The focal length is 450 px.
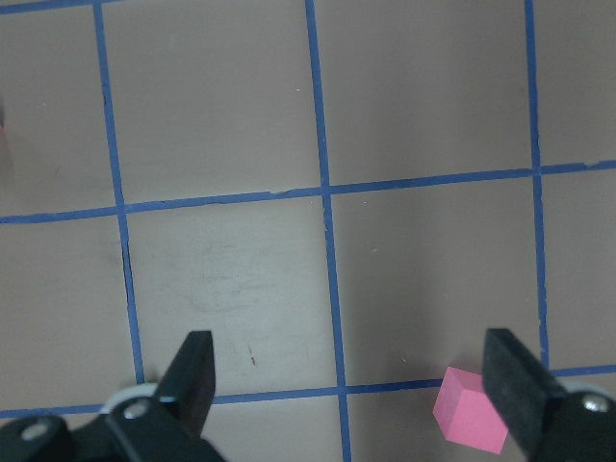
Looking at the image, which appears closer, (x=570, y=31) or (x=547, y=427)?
(x=547, y=427)

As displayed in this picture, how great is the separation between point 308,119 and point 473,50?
19.6cm

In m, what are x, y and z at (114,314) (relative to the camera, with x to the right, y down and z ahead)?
(-0.236, 0.100, 0.528)

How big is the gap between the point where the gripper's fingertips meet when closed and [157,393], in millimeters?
71

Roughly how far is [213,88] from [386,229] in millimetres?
251

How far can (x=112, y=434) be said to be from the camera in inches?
3.62

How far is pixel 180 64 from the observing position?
501 millimetres

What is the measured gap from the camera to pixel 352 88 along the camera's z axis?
500 millimetres

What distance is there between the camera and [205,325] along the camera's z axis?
1.731 feet

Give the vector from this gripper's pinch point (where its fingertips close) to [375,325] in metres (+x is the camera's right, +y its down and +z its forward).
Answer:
(0.059, 0.074, 0.365)

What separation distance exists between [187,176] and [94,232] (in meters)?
0.126

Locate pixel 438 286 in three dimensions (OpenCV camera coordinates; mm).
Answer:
(141, 66, 519)

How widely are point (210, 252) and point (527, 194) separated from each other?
367 mm

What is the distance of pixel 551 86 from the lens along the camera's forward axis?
497 mm

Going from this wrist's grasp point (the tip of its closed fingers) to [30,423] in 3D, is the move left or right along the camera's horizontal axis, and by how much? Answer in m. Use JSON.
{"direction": "left", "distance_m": 0.071}

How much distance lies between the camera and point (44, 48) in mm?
501

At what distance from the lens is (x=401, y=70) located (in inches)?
19.59

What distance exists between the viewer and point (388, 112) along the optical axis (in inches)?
19.76

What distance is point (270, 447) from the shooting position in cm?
54.0

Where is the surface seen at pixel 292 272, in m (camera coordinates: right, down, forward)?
(-0.027, 0.050, 0.520)

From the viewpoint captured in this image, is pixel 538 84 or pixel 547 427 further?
pixel 538 84

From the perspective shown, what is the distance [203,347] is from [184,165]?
1.347 ft

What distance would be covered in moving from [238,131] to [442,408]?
0.387m

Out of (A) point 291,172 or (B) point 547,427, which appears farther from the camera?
(A) point 291,172

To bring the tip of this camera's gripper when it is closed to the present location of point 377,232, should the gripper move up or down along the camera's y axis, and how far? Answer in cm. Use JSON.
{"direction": "up", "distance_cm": 3.5}

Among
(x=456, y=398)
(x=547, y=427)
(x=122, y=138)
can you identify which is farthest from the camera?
(x=122, y=138)

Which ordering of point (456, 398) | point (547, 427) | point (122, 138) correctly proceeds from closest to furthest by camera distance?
point (547, 427), point (456, 398), point (122, 138)
